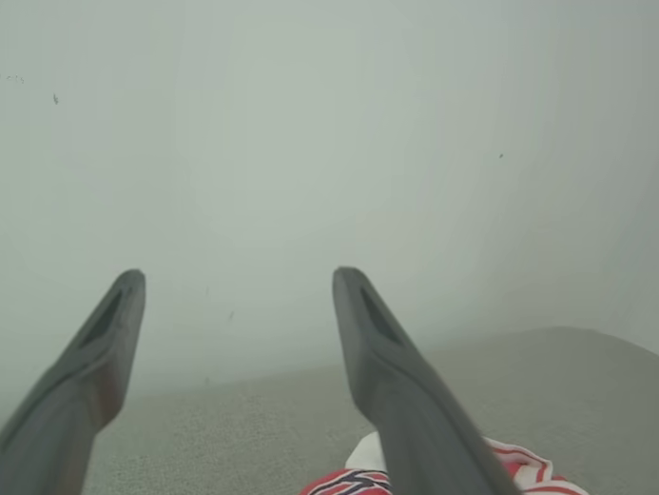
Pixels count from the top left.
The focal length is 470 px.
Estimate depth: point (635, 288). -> 961 millimeters
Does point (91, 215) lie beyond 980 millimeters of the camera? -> no
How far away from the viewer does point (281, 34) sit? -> 498 millimeters
